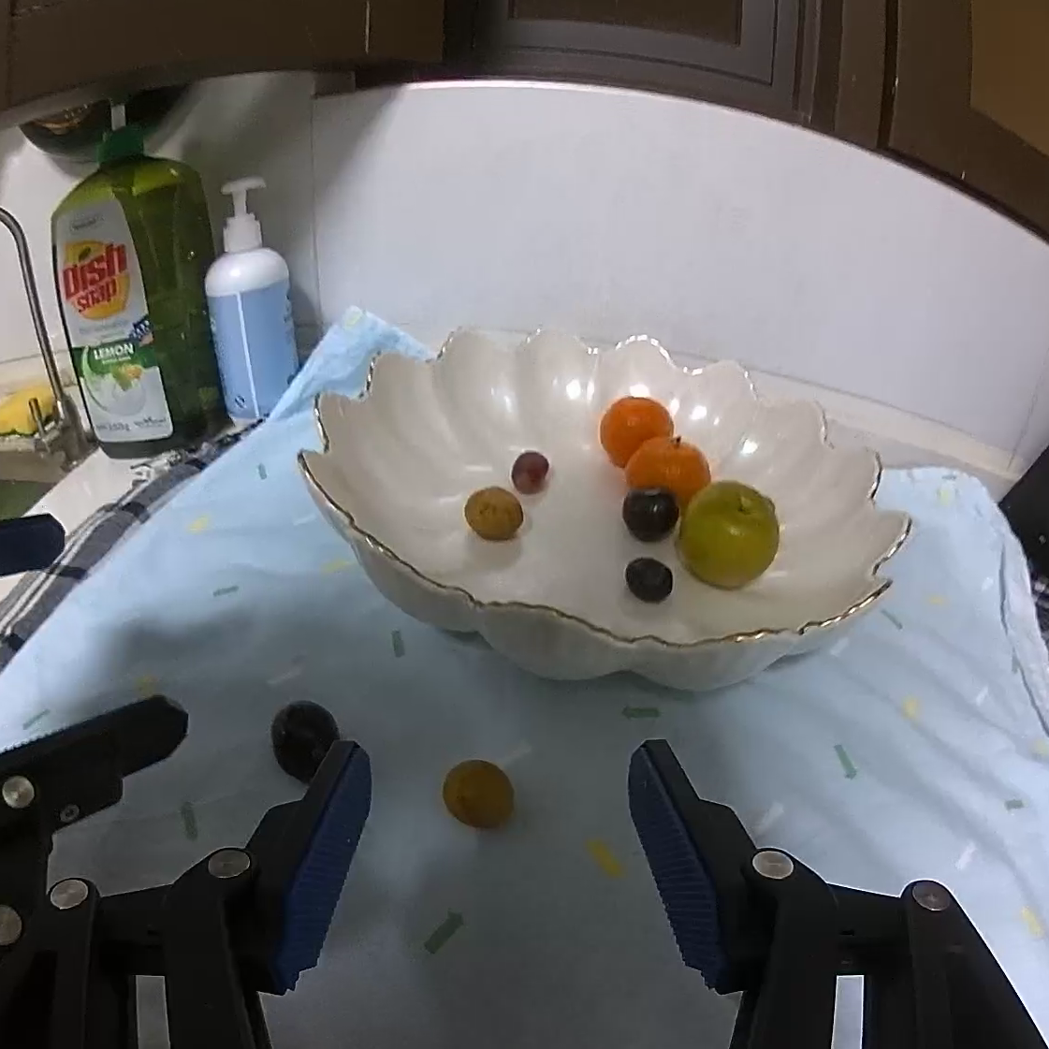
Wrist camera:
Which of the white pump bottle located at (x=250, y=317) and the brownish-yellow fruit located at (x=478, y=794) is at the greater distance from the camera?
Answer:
white pump bottle
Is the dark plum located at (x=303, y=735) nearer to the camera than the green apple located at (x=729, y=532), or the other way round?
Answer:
dark plum
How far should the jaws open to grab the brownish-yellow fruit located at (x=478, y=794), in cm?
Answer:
2.4
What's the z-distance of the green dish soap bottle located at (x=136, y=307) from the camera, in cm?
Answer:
28.7
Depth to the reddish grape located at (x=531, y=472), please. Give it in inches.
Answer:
12.3
